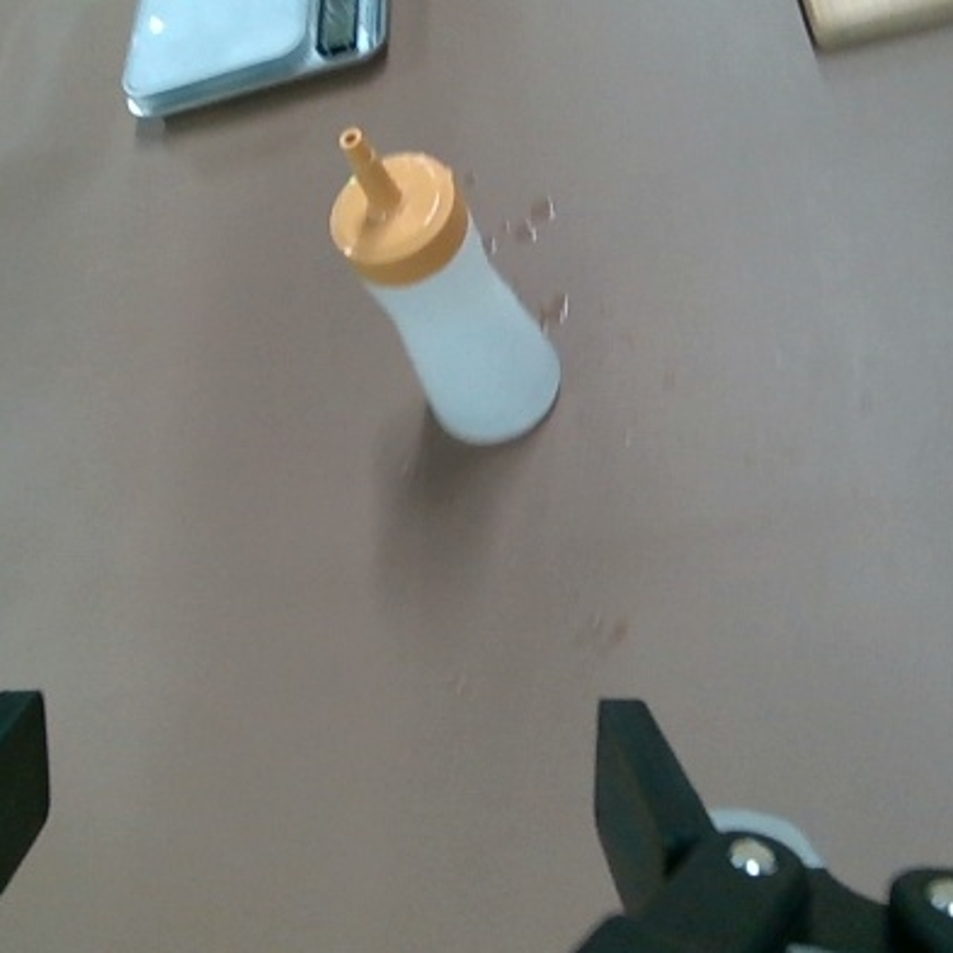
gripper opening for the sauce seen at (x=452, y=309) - 4.8 centimetres
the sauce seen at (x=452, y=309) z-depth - 39.0 centimetres
